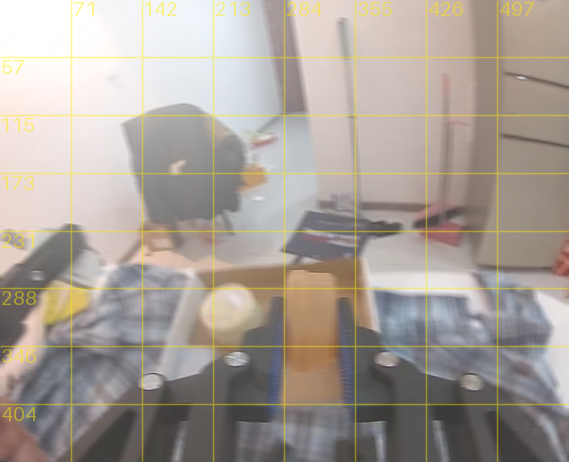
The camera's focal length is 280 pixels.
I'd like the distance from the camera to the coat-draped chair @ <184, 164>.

1.37 m from the camera.

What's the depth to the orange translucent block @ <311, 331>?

Maybe 0.10 m.

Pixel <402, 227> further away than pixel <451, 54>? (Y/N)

Y

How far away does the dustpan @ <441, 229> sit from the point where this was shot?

It's about 1.38 m away.

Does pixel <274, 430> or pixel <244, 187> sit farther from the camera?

Pixel <244, 187> is farther.

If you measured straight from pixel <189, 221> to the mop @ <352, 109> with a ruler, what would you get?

About 1.38 m, straight-line.

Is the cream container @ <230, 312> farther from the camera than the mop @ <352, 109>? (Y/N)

N

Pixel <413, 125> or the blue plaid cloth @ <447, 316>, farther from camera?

It would be pixel <413, 125>.

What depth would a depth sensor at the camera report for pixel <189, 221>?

Pixel <189, 221> sits about 2.05 m away.

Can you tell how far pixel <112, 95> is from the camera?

I'd estimate 1.56 m.

